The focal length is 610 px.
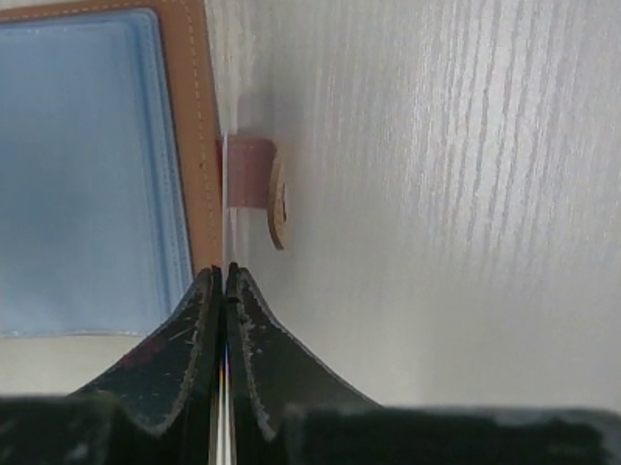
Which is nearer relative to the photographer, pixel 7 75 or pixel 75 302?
pixel 7 75

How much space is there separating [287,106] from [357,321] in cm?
7.1

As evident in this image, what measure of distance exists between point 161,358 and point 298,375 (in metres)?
0.020

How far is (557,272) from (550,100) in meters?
0.051

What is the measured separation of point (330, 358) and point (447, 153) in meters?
0.075

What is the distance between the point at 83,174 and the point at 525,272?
0.133 metres

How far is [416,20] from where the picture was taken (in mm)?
162

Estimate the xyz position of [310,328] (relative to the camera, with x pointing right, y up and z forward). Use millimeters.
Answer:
(0, -30, 197)

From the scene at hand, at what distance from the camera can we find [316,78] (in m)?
0.168

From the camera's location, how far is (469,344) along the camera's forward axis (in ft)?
0.645

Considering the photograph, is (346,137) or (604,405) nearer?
(346,137)

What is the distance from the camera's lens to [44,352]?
206 millimetres

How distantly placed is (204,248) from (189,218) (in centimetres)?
1.1

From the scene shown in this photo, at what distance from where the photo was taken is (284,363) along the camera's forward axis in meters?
0.090

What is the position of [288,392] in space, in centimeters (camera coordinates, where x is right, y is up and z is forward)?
(-0.3, -2.0, 7.8)

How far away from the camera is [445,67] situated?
166 millimetres

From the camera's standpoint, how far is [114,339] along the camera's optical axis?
0.203 metres

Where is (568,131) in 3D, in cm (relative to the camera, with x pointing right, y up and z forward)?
(6.9, 2.8, 17.1)

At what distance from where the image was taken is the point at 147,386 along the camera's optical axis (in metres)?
0.078

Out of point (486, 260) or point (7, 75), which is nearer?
point (7, 75)

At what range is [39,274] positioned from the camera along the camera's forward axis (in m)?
0.187
